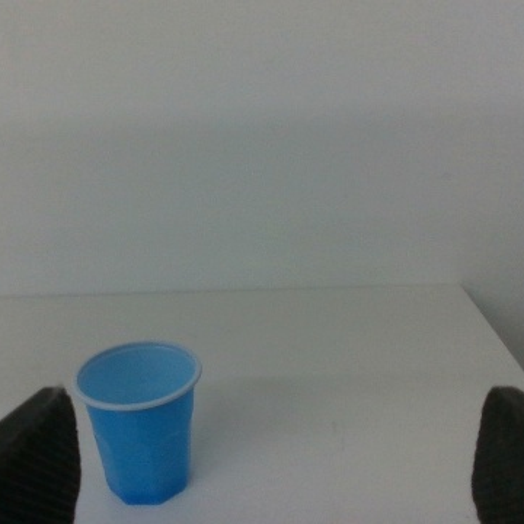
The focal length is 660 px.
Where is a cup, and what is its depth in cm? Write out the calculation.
Pixel: (141, 422)
Edges: (92, 423), (191, 423)
Span in pixels = 191 - 92 = 99 px
Actual span ~ 5.5 cm
Depth = focal length * actual span / span in pixels = 660 * 5.5 / 99 = 36.7 cm
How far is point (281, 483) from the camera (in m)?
0.397
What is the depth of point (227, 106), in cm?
59.0
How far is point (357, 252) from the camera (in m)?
0.643
